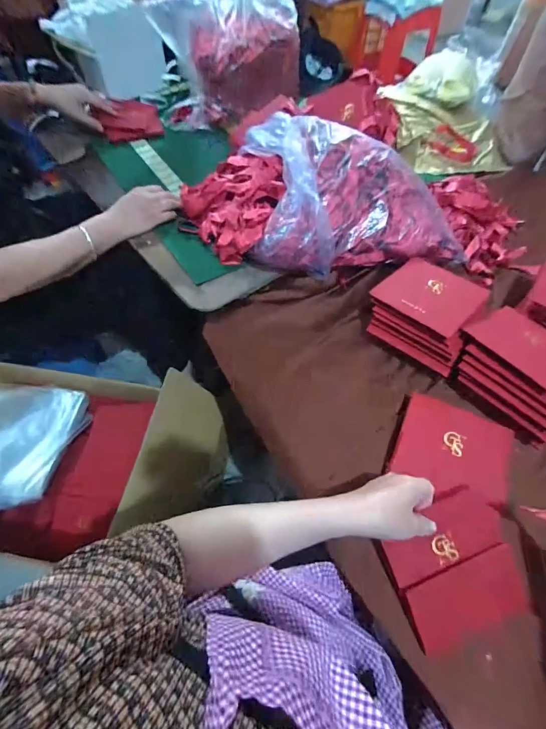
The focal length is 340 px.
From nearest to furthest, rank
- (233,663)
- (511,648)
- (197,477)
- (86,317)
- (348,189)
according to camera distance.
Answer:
(233,663) < (511,648) < (348,189) < (197,477) < (86,317)

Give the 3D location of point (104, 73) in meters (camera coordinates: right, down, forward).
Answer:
(-0.423, -0.731, 0.865)

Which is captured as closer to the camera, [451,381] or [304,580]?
[304,580]

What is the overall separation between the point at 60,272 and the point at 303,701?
68.0 cm

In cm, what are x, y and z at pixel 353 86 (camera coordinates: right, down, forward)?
(17.4, -59.8, 74.0)

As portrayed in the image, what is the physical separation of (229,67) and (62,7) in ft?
1.360

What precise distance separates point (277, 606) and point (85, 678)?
11.77 inches

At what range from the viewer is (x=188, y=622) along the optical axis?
0.264m

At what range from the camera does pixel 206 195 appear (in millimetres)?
649

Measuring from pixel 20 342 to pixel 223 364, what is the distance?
631 mm

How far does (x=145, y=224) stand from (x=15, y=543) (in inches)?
26.43

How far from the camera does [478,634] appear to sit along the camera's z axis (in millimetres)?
412

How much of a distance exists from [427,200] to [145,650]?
74.0 cm

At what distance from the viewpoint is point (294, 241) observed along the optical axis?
574 mm

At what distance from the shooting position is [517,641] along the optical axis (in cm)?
38.9

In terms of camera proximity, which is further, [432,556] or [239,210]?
[239,210]

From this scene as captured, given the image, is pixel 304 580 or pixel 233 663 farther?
pixel 304 580

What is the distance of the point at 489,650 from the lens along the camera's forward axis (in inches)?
15.78

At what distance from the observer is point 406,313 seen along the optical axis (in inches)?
20.91

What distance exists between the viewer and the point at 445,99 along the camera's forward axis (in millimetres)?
1049

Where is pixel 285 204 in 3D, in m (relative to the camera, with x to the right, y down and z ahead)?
(0.021, -0.263, 0.564)

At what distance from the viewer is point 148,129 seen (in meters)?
0.875

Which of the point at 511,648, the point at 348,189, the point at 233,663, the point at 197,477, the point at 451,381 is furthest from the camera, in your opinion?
the point at 197,477
